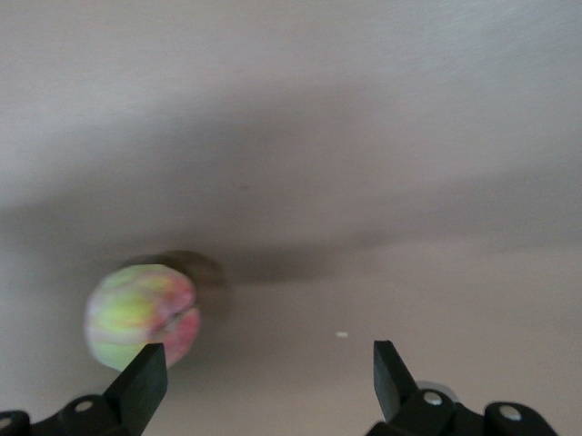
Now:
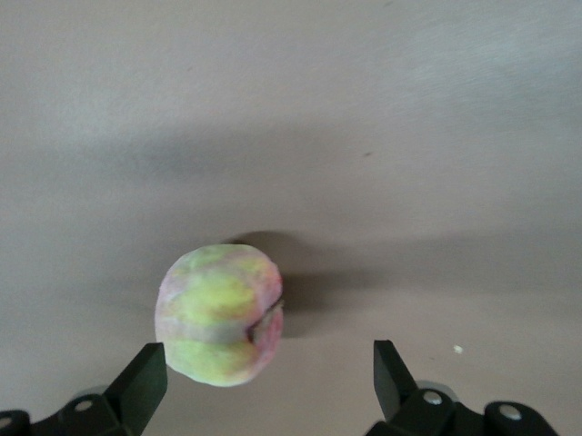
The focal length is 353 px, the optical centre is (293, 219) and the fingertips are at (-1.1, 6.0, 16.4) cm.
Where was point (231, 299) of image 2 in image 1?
[135, 312]
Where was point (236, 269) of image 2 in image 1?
[141, 288]
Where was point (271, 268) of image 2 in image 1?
[177, 282]
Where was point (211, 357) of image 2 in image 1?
[124, 354]
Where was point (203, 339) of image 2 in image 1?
[116, 342]
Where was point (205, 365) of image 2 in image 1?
[121, 360]
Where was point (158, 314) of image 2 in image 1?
[85, 325]
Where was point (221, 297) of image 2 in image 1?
[127, 311]
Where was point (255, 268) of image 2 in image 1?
[157, 285]
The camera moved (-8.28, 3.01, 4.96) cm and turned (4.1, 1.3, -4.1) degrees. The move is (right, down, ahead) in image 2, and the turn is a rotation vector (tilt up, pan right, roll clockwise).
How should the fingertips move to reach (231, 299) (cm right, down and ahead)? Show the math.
Same point in image 1: (135, 312)
Lens distortion: small
Without the rotation = (135, 312) rotated by (-4.1, -1.3, 4.1) degrees = (114, 328)
Shift in x = 114 − 231 = -117 px
Pixels from centre = 114 − 293 = -179 px
Depth = (focal length × move right − pixels from centre × move ahead) ÷ shift = (353 × (-8.28) − (-179) × 4.96) ÷ (-117) = (-2922.84 − (-887.84)) ÷ (-117) = -2035 ÷ (-117) = 17.4 cm
Right of the camera = (x − centre x) × depth ÷ focal length = (231 − 293) × 17.4 ÷ 353 = -3.1 cm
Down from the camera = (y − centre y) × depth ÷ focal length = (299 − 219) × 17.4 ÷ 353 = 3.9 cm
From the fingertips = (right, down, depth) − fingertips = (-3.1, 3.9, 17.4) − (-1.1, 6.0, 16.4) = (-2.0, -2.1, 1.0) cm
Between the fingers? no
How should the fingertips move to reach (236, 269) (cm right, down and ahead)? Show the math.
Same point in image 1: (141, 288)
Lens distortion: small
Without the rotation = (141, 288) rotated by (-4.1, -1.3, 4.1) degrees = (123, 304)
Shift in x = 123 − 236 = -113 px
Pixels from centre = 123 − 293 = -170 px
Depth = (focal length × move right − pixels from centre × move ahead) ÷ shift = (353 × (-8.28) − (-170) × 4.96) ÷ (-113) = (-2922.84 − (-843.2)) ÷ (-113) = -2079.64 ÷ (-113) = 18.4 cm
Right of the camera = (x − centre x) × depth ÷ focal length = (236 − 293) × 18.4 ÷ 353 = -3.0 cm
Down from the camera = (y − centre y) × depth ÷ focal length = (269 − 219) × 18.4 ÷ 353 = 2.6 cm
From the fingertips = (right, down, depth) − fingertips = (-3.0, 2.6, 18.4) − (-1.1, 6.0, 16.4) = (-1.9, -3.4, 2.0) cm
Between the fingers? no
